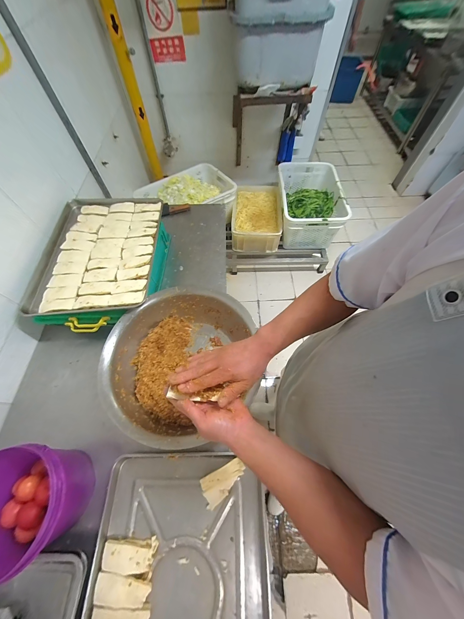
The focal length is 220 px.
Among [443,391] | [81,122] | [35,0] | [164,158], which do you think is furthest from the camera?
[164,158]

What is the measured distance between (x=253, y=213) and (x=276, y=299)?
2.318 ft

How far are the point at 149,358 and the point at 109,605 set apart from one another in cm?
54.2

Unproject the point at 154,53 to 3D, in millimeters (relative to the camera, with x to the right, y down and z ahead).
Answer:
(-465, -1536, 1318)

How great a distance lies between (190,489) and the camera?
1.986 feet

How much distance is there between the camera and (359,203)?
86.67 inches

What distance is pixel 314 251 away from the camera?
5.699 feet

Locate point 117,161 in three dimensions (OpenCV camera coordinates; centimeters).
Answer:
(-75.7, -97.8, 145.3)

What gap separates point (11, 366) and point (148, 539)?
0.674 metres

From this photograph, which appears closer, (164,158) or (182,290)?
(182,290)

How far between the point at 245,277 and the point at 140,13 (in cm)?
160.4

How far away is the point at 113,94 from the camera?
4.554 feet

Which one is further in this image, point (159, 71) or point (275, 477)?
point (159, 71)

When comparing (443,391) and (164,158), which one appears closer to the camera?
(443,391)

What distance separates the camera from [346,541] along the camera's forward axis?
0.292m

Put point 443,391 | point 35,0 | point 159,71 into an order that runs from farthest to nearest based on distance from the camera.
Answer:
point 159,71, point 35,0, point 443,391

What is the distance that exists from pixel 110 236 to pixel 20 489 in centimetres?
78.5

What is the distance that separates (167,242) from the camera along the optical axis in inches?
39.44

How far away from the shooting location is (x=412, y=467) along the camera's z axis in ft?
0.712

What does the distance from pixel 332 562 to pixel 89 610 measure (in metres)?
0.566

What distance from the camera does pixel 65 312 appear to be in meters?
0.702

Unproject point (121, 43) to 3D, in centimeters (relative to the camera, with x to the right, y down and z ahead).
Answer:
(-60.5, -145.9, 120.4)

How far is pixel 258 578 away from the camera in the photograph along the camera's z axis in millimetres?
532
